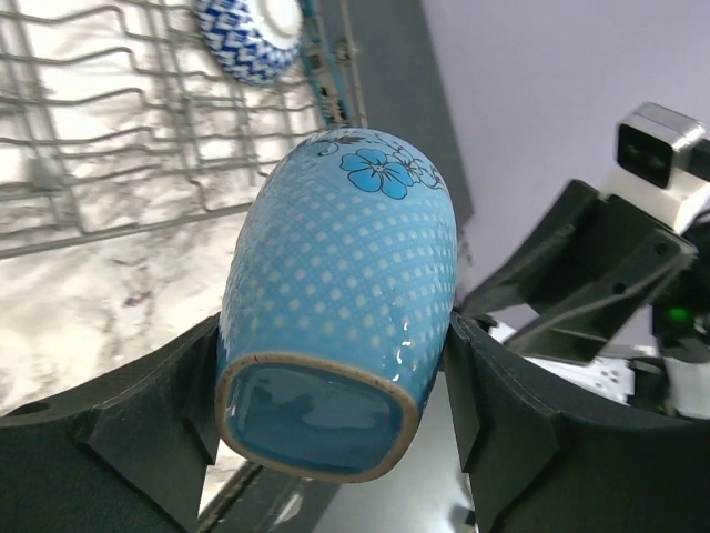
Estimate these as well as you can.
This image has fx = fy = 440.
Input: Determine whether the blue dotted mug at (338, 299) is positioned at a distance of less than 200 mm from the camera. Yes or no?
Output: yes
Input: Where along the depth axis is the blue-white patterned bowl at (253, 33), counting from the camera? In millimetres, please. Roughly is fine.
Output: 410
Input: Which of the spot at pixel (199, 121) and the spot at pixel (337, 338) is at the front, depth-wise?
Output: spot at pixel (337, 338)
